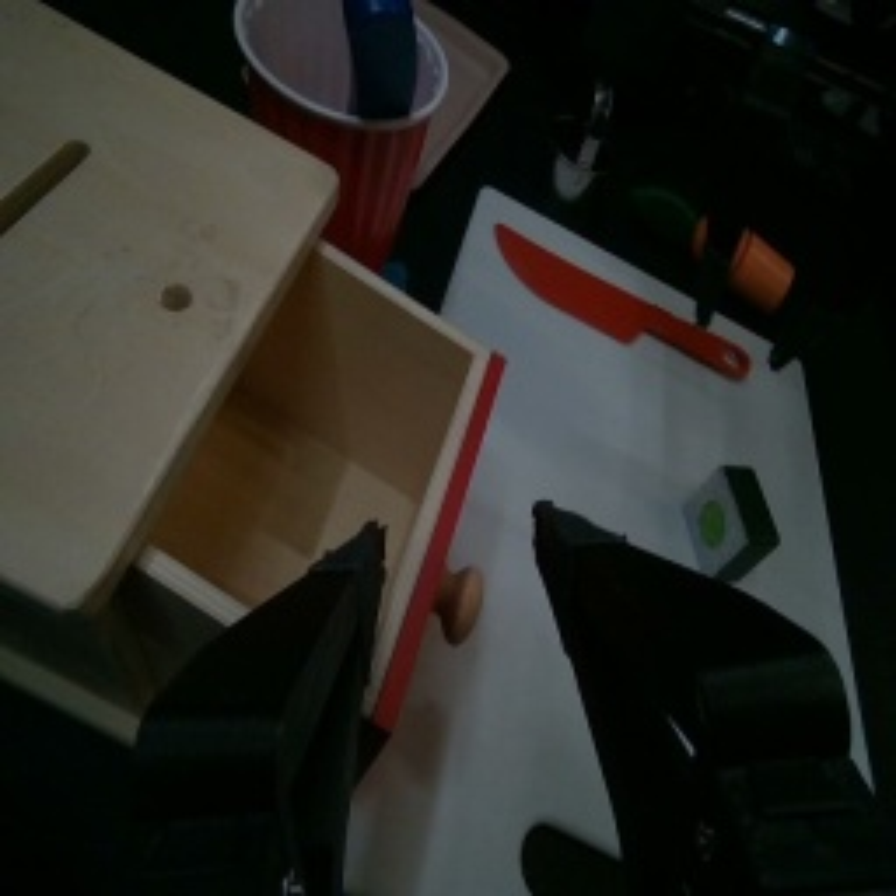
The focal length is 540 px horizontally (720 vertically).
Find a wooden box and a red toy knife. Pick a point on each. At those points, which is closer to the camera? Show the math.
Wooden box: pixel (159, 334), depth ≈ 14.1 cm
Red toy knife: pixel (614, 299), depth ≈ 36.2 cm
Compare the depths: 14.1 < 36.2
Answer: wooden box
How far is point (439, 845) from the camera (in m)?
0.20
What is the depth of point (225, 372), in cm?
14.3
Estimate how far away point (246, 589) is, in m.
0.21
